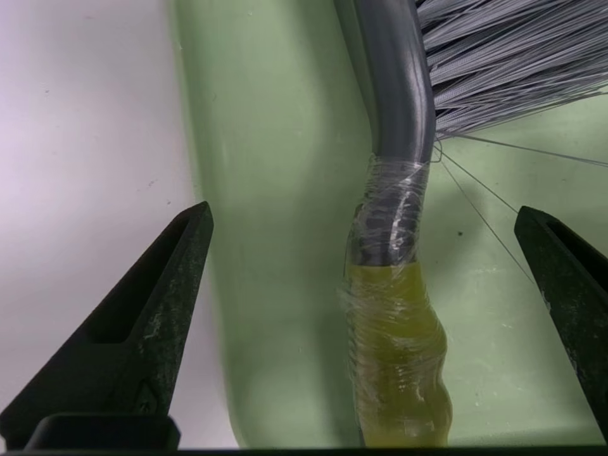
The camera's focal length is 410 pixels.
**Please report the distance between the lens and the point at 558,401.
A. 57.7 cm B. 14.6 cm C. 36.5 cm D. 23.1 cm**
B.

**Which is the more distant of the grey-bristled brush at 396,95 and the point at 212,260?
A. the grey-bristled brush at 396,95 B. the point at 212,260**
B.

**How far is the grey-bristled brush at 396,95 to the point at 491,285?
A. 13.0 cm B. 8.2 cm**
B.

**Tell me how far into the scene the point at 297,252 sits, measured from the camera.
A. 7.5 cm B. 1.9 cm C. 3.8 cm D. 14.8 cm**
D.

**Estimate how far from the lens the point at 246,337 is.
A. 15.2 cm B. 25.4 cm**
A.

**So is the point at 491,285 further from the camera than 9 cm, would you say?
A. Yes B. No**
A.

